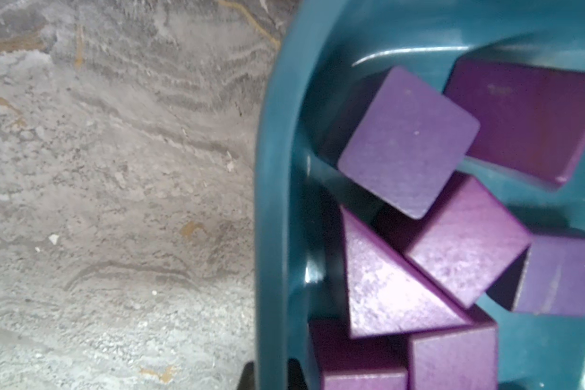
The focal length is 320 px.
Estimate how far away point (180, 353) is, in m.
0.13
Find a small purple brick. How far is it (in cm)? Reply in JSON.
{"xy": [361, 369], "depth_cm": 10.0}
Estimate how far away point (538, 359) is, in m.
0.13
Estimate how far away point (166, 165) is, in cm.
11.5
